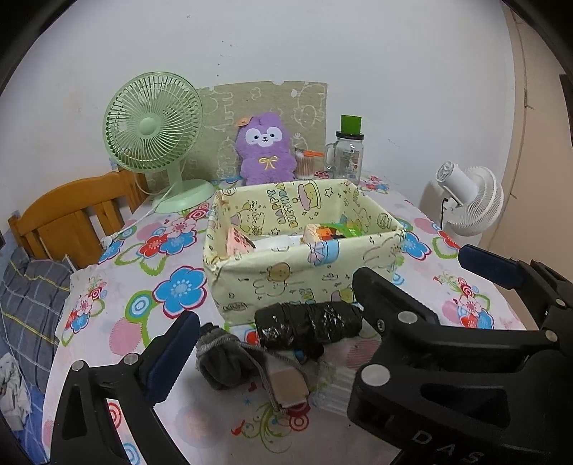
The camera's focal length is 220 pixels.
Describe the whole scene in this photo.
A table with a colourful floral cloth holds an open cream box with cartoon prints, with a few dark and grey items in front of it. Behind the box are a green fan, a purple plush toy and a clear jug, with a white fan off to the right. A wooden chair stands to the left, and black gripper parts reach in from the bottom and right.
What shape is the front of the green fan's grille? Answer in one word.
Round
The green fan located at (153, 128) and the point located at (289, 387): which is further from the camera?
the green fan
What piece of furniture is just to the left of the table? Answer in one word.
Chair
